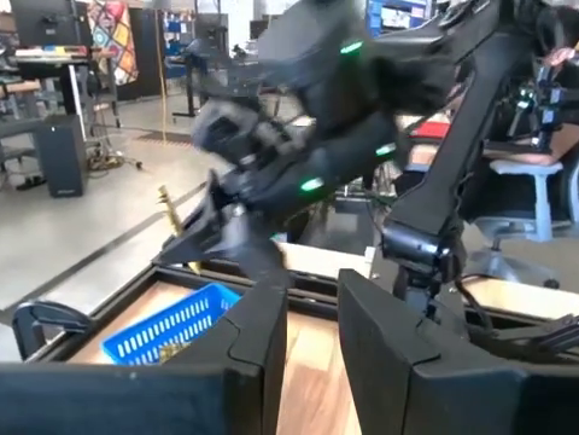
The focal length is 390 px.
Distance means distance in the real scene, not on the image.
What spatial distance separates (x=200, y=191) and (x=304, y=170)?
3.139 metres

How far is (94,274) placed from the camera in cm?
213.5

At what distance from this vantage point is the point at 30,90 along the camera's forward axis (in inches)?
126.26

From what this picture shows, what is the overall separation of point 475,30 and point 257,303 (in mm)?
380

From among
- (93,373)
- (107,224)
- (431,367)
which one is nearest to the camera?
(93,373)

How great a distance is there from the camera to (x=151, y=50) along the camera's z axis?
4.911 metres

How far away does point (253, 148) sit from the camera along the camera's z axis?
0.272 meters

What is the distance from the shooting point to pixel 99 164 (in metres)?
3.761

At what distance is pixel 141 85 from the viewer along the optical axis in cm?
501.8

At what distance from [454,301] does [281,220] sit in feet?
1.050

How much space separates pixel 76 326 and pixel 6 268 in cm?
219.3

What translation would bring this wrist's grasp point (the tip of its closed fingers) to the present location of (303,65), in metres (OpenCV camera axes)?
(0.001, -0.109, 0.121)

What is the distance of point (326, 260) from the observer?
65.2 centimetres

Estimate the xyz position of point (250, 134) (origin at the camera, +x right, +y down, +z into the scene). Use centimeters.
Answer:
(-2.7, -5.6, 26.4)

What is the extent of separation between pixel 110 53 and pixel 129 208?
226.6 cm

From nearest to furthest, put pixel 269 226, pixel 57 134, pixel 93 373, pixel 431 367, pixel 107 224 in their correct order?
pixel 93 373, pixel 431 367, pixel 269 226, pixel 107 224, pixel 57 134

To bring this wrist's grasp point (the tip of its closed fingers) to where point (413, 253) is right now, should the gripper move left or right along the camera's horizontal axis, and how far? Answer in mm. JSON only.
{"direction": "right", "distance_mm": 128}

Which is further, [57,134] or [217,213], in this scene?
[57,134]

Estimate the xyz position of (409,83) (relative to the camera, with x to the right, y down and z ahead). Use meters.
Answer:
(0.086, -0.095, 0.281)

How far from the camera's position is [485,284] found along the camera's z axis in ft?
1.957

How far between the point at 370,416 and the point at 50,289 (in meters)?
2.317

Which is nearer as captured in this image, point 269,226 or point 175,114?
point 269,226

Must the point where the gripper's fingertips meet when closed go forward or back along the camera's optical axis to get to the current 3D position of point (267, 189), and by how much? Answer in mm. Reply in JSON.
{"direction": "forward", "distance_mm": 175}

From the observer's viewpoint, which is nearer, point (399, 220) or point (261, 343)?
point (261, 343)

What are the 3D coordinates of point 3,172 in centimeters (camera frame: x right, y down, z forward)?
(-255.7, -40.3, 339.2)

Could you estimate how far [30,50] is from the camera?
3607 mm

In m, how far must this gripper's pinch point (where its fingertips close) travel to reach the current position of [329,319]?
0.423
